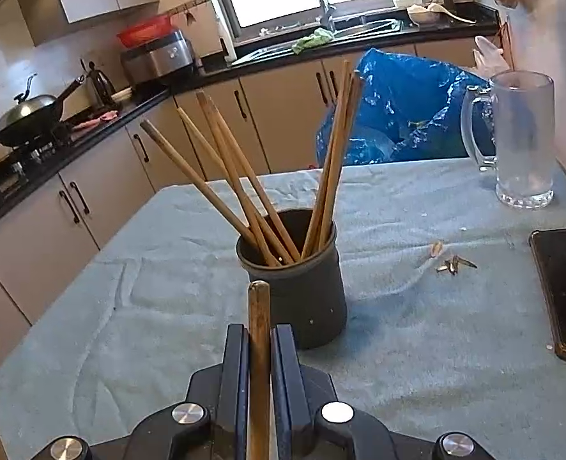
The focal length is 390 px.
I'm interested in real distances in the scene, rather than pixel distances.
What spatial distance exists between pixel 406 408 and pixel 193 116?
167.8 cm

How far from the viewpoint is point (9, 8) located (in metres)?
1.31

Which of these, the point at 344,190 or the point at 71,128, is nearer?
the point at 344,190

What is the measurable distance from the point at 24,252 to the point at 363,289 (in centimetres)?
106.2

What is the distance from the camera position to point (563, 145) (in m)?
0.70

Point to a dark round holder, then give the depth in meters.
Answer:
[302,293], 0.300 meters

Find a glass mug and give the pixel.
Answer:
(519, 137)

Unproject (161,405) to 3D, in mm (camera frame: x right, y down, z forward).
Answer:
(-107, 158, 316)

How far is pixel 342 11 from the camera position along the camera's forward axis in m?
1.81

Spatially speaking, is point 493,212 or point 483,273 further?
point 493,212

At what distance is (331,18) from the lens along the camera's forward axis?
1694mm

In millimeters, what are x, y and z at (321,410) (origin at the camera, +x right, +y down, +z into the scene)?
(9, 40, 81)

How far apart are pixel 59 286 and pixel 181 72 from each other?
1.10 m

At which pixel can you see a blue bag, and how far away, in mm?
(407, 105), 790 mm

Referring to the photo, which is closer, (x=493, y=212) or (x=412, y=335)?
(x=412, y=335)

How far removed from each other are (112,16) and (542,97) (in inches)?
83.10

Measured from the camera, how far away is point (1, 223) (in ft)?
3.05

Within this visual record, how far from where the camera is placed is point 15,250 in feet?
3.20

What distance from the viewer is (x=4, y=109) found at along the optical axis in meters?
1.37

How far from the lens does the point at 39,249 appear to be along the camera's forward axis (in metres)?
1.06
